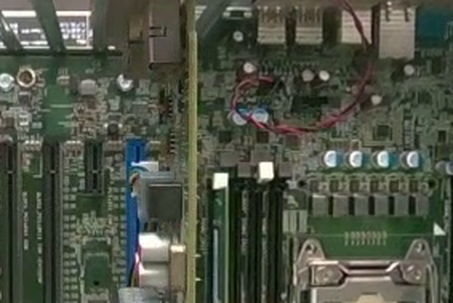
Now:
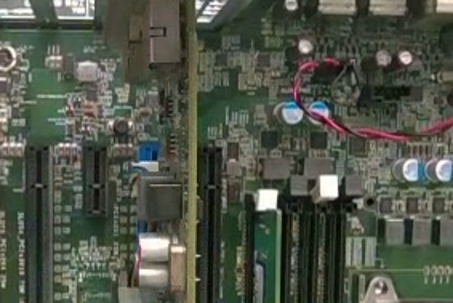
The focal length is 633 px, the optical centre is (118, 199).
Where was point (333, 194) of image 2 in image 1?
[270, 176]
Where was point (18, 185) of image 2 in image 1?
[37, 172]
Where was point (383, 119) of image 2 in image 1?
[310, 121]
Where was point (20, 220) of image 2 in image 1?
[38, 198]
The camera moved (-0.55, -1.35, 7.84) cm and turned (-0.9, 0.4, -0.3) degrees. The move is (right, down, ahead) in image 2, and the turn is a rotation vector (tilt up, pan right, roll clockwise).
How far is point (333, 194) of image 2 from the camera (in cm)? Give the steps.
Same point in image 1: (270, 176)
Lens distortion: small
Without the rotation = (270, 176) rotated by (0.9, -0.4, 0.3) degrees = (266, 167)
Shift in x = 266 - 333 = -67 px
Pixels from centre = 266 - 118 = 148 px
Depth = (focal length * move right - pixels from centre * move ahead) / shift = (633 * (-0.55) - 148 * 7.84) / (-67) = (-348.15 - 1160.32) / (-67) = -1508.47 / (-67) = 22.5 cm
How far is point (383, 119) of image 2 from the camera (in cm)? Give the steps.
Same point in image 1: (310, 121)
Lens distortion: small
Without the rotation = (310, 121) rotated by (0.9, -0.4, 0.3) degrees = (306, 112)
Shift in x = 306 - 383 = -77 px
Pixels from centre = 306 - 118 = 188 px
Depth = (focal length * move right - pixels from centre * move ahead) / shift = (633 * (-0.55) - 188 * 7.84) / (-77) = (-348.15 - 1473.92) / (-77) = -1822.07 / (-77) = 23.7 cm
